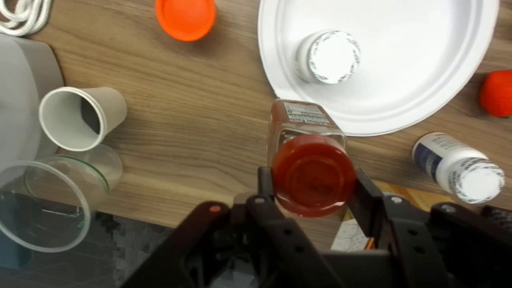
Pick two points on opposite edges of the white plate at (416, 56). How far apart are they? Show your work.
True span ≈ 20.6 cm
Edges: (263, 68), (477, 68)
Span in the image = 477 − 263 = 214 px
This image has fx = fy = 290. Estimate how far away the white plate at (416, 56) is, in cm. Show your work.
Depth = focal length × true span / span in the image = 290 × 20.6 / 214 = 27.9 cm
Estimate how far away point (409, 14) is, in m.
0.287
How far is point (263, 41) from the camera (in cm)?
28.7
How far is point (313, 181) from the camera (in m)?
0.149
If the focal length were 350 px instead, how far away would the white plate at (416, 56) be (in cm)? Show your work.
Depth = focal length × true span / span in the image = 350 × 20.6 / 214 = 33.7 cm
